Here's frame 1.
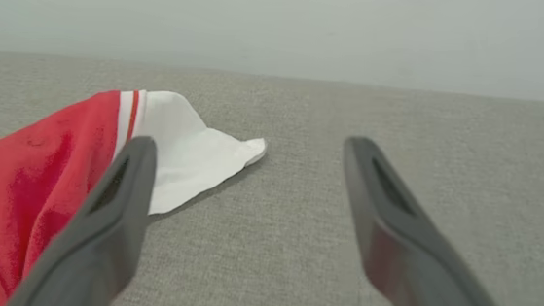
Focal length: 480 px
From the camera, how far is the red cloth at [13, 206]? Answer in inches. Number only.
9.5

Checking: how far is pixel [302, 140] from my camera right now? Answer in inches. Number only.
14.0

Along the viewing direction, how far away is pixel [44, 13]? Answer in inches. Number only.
24.2

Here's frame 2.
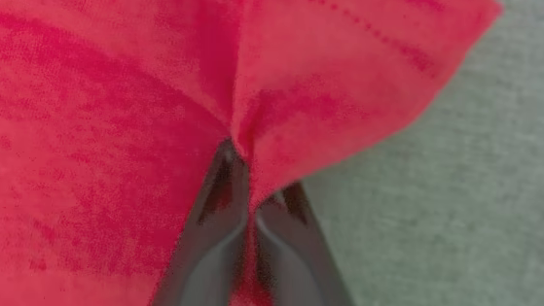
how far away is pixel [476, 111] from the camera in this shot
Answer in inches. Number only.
3.9

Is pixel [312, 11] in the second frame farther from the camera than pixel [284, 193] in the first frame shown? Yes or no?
no

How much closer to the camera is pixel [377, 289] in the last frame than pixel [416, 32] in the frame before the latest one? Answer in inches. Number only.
17.6

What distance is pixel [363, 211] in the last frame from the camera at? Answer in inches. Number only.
4.0

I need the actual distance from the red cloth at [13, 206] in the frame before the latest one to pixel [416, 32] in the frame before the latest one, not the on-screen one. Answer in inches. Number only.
18.3

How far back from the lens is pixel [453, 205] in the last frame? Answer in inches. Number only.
4.1

